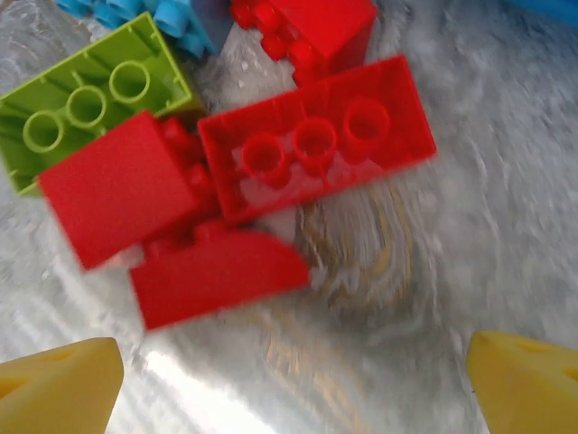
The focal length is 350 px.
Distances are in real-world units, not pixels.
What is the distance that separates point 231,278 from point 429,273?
0.225 ft

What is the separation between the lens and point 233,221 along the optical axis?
0.106 m

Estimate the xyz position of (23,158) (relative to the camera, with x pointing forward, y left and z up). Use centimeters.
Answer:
(11.4, 8.7, 1.9)

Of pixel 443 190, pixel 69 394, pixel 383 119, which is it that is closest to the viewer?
pixel 69 394

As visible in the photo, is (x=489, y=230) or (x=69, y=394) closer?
(x=69, y=394)

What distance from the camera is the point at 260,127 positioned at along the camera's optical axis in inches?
4.37

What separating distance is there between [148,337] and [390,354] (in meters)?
0.086

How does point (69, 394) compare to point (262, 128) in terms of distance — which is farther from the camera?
point (262, 128)

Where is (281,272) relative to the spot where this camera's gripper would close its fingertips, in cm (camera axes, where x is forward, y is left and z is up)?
(0.0, 0.3, 2.1)

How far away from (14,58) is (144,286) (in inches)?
4.39

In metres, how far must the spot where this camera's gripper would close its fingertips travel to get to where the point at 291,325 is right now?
0.031

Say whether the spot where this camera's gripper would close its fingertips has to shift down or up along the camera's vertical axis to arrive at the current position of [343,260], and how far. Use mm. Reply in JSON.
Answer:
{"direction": "up", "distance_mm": 20}

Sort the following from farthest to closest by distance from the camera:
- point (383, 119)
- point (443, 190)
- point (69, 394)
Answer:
point (443, 190) → point (383, 119) → point (69, 394)

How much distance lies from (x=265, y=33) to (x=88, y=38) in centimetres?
7.4

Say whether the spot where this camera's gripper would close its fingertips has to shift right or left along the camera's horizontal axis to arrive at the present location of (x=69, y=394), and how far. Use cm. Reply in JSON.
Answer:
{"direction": "left", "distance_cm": 4.8}

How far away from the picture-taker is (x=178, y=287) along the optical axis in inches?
3.80

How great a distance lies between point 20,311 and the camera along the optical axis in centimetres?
13.2

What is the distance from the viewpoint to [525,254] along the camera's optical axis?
0.118 metres

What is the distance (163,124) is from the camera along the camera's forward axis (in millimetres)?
102

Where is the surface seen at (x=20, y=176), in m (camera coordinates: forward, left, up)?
(0.112, 0.087, 0.013)

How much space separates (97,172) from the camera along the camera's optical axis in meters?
0.099

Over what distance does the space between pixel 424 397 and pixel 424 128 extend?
89 millimetres

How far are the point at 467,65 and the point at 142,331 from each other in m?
0.150

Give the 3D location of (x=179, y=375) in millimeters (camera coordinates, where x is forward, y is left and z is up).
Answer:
(126, 40, -57)

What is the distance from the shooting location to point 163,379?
0.415ft

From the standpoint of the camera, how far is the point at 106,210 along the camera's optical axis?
0.098 metres
